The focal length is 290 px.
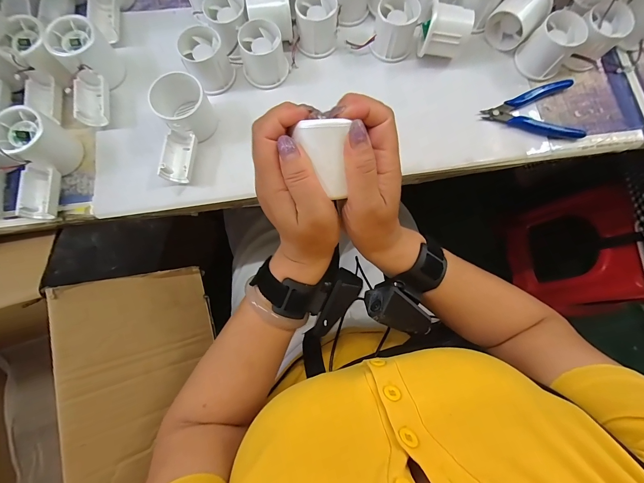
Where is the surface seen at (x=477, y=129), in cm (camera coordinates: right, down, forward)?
(19.7, -14.2, 37.0)

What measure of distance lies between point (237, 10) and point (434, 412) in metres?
0.48

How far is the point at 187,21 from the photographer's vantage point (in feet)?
1.34

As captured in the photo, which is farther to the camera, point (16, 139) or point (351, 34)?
point (351, 34)

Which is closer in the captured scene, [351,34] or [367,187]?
[367,187]

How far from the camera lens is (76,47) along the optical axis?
34.4 centimetres

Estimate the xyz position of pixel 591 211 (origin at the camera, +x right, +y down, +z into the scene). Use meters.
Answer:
(0.650, -0.073, 0.703)

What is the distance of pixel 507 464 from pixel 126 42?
1.947 ft

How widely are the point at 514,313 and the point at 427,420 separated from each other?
0.508 feet

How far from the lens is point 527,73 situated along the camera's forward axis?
1.258 ft

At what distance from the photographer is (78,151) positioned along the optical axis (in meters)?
0.36

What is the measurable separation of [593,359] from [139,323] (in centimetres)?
46.9

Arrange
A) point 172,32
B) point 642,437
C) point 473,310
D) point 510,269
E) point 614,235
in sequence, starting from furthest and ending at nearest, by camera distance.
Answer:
point 510,269 > point 614,235 > point 172,32 > point 473,310 > point 642,437

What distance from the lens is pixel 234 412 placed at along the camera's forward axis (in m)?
0.27

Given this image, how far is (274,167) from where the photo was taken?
211 mm

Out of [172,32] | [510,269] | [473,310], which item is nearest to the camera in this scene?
[473,310]

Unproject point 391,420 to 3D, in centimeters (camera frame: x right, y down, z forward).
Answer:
(4.7, 12.2, 19.8)

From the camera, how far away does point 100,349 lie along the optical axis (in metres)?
0.33

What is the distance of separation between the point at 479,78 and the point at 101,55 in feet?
1.56

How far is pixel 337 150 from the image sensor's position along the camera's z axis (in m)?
0.21

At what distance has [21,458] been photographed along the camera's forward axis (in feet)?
1.70

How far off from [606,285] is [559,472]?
82.2 centimetres
